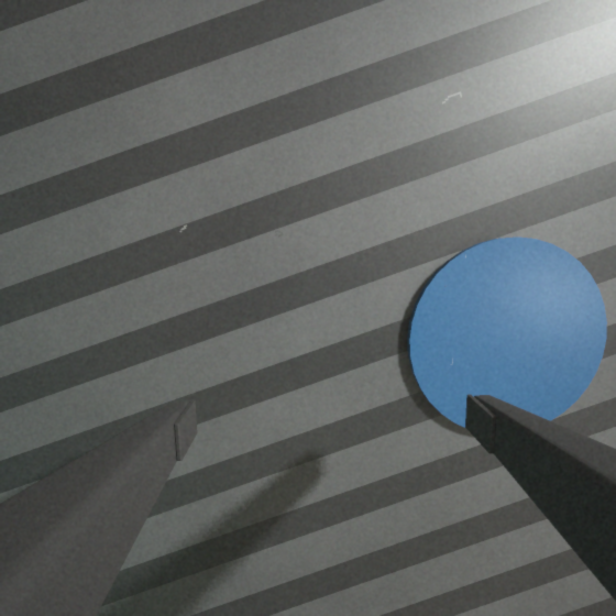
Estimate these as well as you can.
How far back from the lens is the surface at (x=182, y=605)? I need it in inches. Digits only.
7.8
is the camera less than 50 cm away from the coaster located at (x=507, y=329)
Yes.
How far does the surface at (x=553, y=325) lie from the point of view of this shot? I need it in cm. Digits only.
18.3
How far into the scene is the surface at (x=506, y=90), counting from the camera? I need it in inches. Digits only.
6.7
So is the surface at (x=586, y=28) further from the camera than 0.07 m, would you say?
Yes.
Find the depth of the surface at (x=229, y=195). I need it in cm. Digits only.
17.1
